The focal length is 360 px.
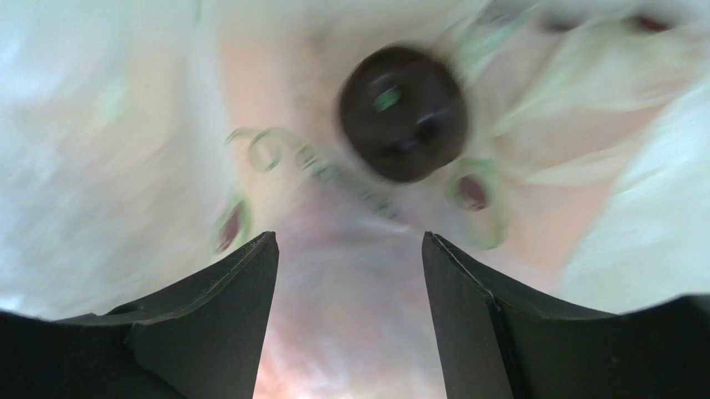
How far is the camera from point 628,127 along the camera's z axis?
0.207m

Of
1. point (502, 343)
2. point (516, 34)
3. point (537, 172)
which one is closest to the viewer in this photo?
point (502, 343)

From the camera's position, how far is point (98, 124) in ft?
0.718

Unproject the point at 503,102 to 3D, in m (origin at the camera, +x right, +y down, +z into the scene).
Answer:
(0.088, -0.055, 0.203)

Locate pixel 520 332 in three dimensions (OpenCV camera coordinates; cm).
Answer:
(3.0, 2.3, 6.2)

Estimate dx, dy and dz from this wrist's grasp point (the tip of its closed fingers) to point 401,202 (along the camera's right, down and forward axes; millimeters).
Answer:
(34, -14, 86)

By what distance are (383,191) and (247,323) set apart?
0.141 meters

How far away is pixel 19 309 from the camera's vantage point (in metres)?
0.297

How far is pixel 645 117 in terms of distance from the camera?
0.669ft

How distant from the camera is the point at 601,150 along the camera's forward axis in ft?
0.701

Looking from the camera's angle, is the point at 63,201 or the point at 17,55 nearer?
the point at 17,55

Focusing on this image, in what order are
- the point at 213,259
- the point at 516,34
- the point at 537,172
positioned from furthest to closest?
the point at 213,259
the point at 537,172
the point at 516,34

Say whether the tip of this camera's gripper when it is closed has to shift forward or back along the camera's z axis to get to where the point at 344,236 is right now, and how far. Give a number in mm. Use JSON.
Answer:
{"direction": "forward", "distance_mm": 99}

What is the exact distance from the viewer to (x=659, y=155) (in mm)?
214

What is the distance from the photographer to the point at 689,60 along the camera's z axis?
189 millimetres

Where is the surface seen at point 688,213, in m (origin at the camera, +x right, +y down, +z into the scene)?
(0.220, 0.010, 0.231)

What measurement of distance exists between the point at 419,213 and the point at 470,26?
115 millimetres

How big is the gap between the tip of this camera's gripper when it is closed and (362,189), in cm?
8.6

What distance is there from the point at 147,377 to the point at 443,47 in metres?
0.191

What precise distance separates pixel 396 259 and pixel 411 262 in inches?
0.47

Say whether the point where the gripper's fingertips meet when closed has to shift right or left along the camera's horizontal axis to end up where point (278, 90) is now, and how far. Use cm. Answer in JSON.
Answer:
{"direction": "left", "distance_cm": 4.1}

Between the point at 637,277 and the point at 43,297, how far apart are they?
460 mm

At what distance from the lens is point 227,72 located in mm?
201

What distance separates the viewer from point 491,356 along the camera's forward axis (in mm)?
75

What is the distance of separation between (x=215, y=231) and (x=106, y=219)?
0.079m

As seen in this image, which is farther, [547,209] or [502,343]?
[547,209]

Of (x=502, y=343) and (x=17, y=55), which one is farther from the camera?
(x=17, y=55)
